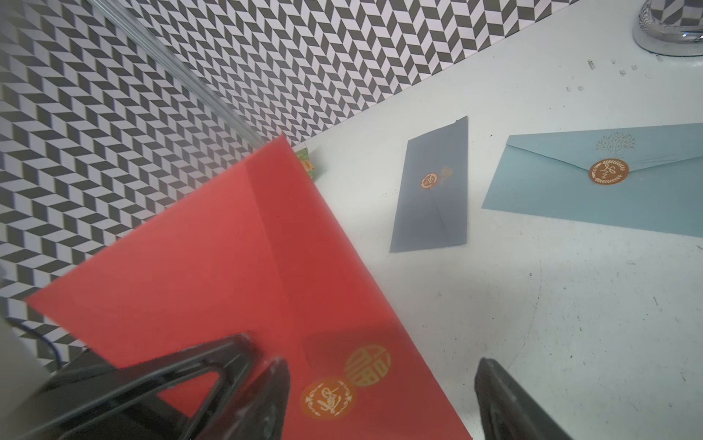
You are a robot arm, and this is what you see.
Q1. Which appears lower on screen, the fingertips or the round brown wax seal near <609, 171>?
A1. the fingertips

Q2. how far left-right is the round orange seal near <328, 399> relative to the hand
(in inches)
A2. left: 0.8 inches

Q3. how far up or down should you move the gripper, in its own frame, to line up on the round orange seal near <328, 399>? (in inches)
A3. down: 1.7 inches

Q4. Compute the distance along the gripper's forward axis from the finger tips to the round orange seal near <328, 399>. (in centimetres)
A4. 1.4 centimetres

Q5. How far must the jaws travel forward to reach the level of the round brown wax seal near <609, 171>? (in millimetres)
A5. 178 millimetres

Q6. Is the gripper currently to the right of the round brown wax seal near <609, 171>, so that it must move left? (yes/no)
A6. no

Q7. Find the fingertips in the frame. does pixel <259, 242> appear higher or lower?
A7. higher

